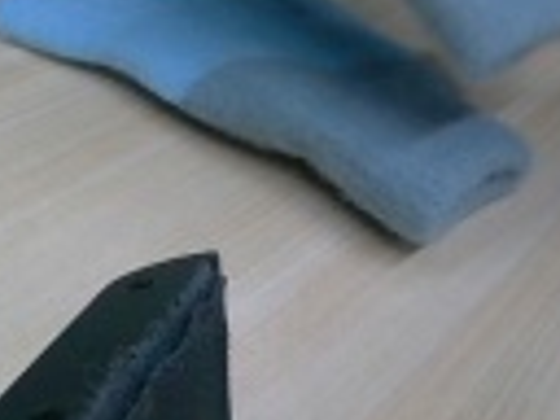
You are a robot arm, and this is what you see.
(1) So how far away from us is the spot at pixel (422, 115) in this picture, in inches?
Solution: 9.0 in, roughly.
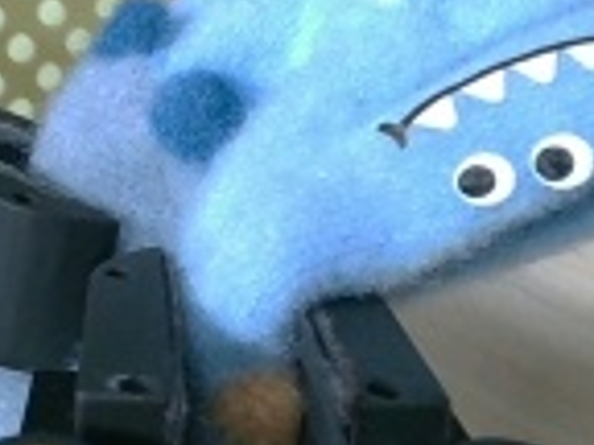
(2) So how far away from us is the spot at pixel (2, 67) in this picture, in inches?
Solution: 10.6 in, roughly.
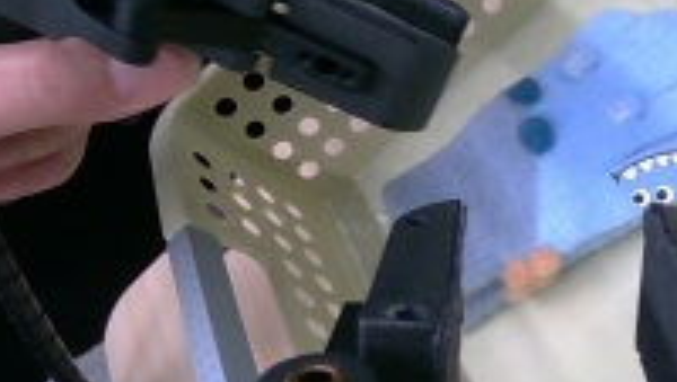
(3) So how far away from us is the spot at pixel (634, 234) in this picture, in inches?
Solution: 9.1 in, roughly.
